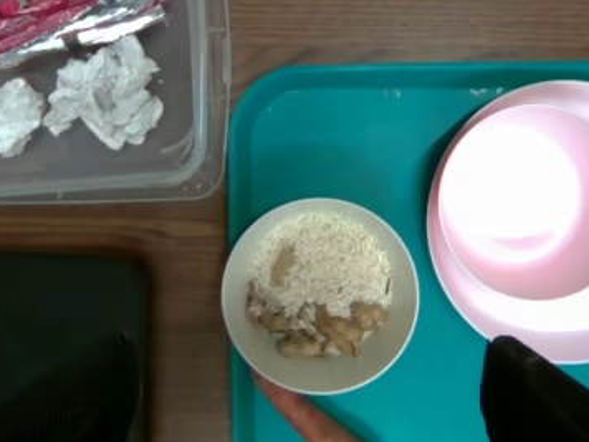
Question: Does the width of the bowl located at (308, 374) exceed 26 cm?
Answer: nope

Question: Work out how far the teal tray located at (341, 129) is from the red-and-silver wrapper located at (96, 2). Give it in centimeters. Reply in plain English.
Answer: The segment joining the teal tray located at (341, 129) and the red-and-silver wrapper located at (96, 2) has a length of 17.7 cm.

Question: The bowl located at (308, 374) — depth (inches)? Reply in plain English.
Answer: The distance from the camera to the bowl located at (308, 374) is 13.3 in.

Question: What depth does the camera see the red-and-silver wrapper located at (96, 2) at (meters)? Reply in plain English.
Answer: From where the picture was taken, the red-and-silver wrapper located at (96, 2) is about 0.336 m away.

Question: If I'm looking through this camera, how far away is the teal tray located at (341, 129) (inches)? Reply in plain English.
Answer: Measured from the camera, the teal tray located at (341, 129) is 14.7 in away.

